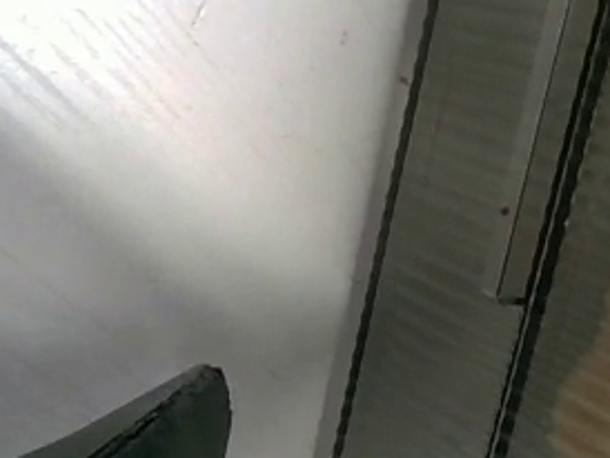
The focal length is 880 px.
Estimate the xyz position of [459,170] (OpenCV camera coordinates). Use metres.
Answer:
(0.034, -0.013, 0.188)

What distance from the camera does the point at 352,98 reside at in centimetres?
20.2

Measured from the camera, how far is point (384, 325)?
206mm

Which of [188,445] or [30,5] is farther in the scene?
[30,5]

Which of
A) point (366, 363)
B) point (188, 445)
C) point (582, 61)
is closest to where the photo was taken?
point (188, 445)

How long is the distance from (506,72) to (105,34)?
77 millimetres

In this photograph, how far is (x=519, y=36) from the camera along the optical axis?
0.174m

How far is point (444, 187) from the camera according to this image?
0.192 metres

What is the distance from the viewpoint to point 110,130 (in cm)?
17.6

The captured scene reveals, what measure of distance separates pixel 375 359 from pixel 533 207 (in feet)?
0.205

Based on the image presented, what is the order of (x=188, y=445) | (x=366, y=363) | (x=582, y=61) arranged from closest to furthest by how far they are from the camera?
(x=188, y=445) → (x=582, y=61) → (x=366, y=363)

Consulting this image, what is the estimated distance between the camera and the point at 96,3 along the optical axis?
0.553ft

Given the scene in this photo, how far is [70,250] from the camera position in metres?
0.179

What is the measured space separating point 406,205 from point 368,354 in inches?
1.48

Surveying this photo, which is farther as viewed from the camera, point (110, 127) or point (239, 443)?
point (239, 443)

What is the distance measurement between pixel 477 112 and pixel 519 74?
1.4 cm

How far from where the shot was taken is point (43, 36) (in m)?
0.166

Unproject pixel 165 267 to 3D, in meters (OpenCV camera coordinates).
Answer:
(-0.028, 0.008, 0.190)

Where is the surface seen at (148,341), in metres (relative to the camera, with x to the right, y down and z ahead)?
(-0.032, 0.024, 0.193)

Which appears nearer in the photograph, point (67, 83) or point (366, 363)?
point (67, 83)

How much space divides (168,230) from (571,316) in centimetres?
8.4

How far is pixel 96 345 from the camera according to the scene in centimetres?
18.7
